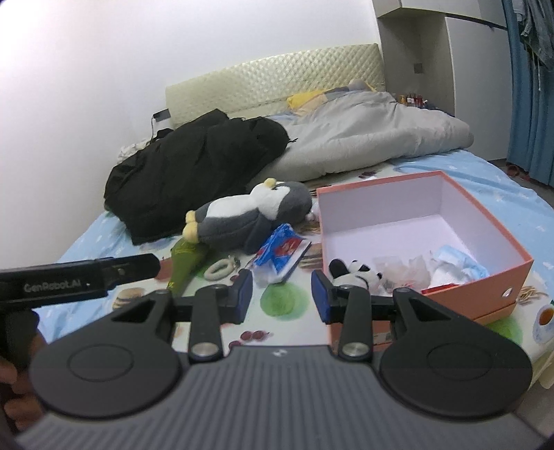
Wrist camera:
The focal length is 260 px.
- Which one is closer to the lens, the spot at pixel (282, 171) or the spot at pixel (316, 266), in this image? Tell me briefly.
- That would be the spot at pixel (316, 266).
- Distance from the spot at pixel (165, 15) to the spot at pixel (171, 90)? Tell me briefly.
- The distance is about 0.74 meters.
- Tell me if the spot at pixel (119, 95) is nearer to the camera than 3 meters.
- yes
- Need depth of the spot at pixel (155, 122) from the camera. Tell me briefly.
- 2.03 meters.
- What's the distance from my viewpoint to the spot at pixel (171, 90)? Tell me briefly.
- Estimated at 1.88 meters.
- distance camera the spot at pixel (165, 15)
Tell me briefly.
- It's about 1.57 meters away.
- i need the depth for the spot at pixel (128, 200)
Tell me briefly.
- 0.72 meters.
